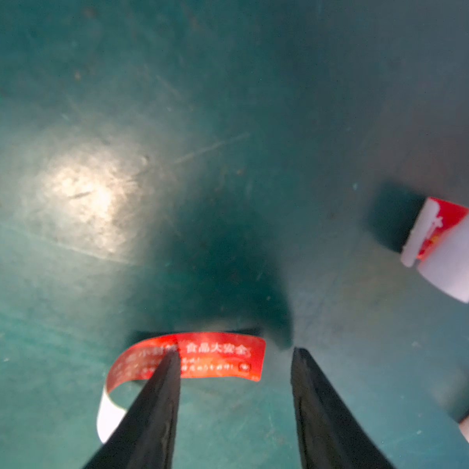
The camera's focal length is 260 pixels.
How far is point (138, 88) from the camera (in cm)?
6.6
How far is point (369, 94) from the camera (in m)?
0.072
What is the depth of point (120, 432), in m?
0.062
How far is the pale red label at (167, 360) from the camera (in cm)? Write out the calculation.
True span ≈ 5.4 cm
Opposite edges: (113, 365), (264, 353)
Apparent span = √((264 - 113)² + (365 - 353)²) = 151 px
Distance = focal length · true span / apparent span = 260 · 5.4 / 151 = 9.3 cm
